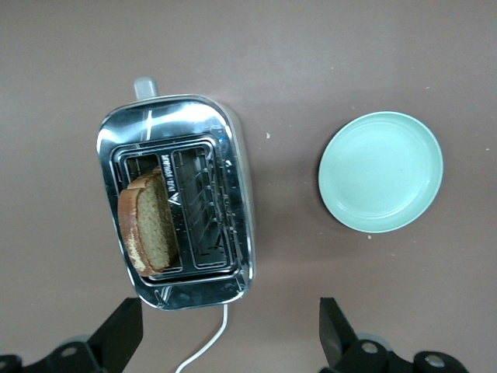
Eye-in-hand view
Report x, y, z in cm for the slice, relative to the camera, with axes x right, y down, z forward.
[-11.1, 2.1, 31.1]
where is the toaster relative to the camera? answer as x, y, z in cm, using x right, y down, z forward.
[-6.8, -5.6, 31.2]
